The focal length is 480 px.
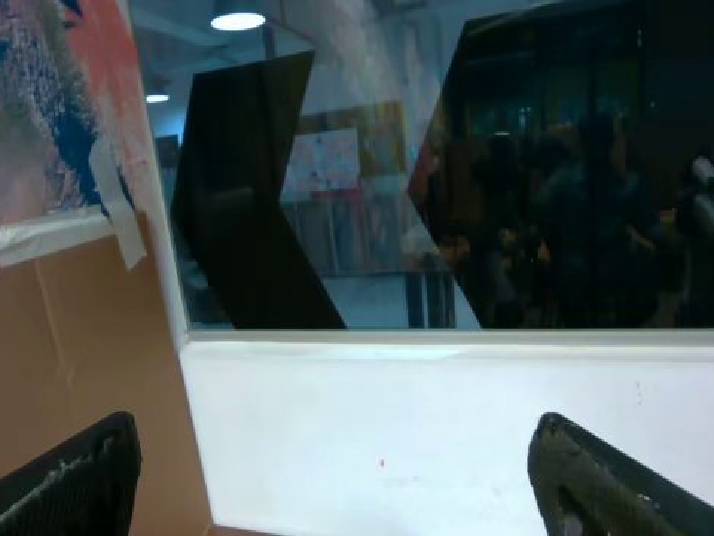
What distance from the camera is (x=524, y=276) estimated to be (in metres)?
0.70

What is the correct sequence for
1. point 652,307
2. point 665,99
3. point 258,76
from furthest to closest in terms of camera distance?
point 258,76, point 652,307, point 665,99

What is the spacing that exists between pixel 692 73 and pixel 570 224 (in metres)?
0.22

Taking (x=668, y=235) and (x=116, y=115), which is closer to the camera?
(x=668, y=235)

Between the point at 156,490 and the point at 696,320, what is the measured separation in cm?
82.6

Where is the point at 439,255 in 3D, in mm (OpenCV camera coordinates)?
(121, -19, 725)

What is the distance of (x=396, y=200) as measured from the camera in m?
0.72

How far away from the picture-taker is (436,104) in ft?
2.22

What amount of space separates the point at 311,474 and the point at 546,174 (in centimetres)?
59.6

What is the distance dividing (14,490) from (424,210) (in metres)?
0.68

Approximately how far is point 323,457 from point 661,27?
2.501ft

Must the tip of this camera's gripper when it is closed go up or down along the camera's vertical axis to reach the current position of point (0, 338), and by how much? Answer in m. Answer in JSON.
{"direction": "down", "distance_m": 0.047}

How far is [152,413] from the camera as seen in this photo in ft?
2.46

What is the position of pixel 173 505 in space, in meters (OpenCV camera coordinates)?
(-0.306, 0.395, 0.782)

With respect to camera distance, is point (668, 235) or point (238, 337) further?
point (238, 337)

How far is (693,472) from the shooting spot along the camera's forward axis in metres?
0.65

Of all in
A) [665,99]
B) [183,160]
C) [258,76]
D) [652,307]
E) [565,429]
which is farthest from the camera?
[183,160]

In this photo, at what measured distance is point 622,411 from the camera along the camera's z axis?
0.65m

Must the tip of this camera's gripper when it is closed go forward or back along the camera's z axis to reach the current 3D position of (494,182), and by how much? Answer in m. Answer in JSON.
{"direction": "forward", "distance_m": 0.587}

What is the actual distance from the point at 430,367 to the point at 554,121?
1.229 ft

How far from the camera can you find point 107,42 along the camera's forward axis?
70.2 centimetres

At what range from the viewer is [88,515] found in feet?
0.27

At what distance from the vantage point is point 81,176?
0.65 meters

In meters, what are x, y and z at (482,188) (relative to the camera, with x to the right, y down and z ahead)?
(0.175, -0.112, 0.688)

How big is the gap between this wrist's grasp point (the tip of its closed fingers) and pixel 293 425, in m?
0.74

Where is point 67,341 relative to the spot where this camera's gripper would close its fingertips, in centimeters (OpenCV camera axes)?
(-37.3, 6.3, 51.5)

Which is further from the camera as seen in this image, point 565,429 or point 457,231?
point 457,231
